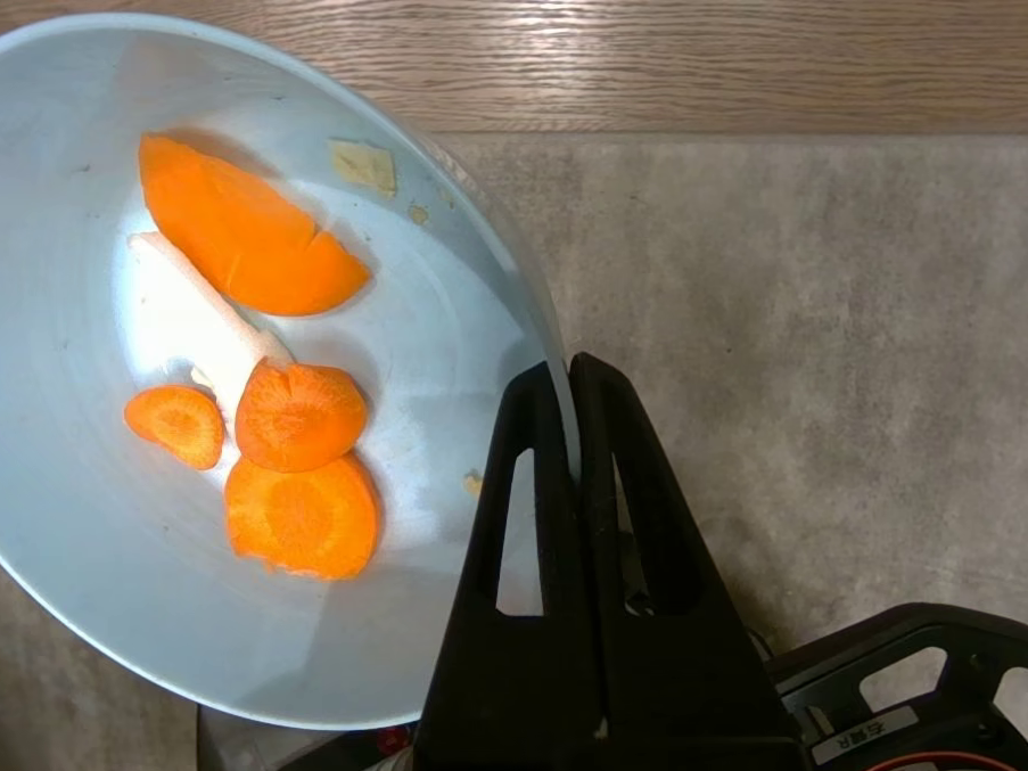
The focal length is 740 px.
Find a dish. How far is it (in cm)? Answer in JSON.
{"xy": [62, 286], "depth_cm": 13.9}
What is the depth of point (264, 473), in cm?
14.6
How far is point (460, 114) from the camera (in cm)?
71.2
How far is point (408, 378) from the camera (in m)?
0.145
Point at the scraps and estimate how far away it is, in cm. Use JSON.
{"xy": [278, 399], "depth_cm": 14.0}
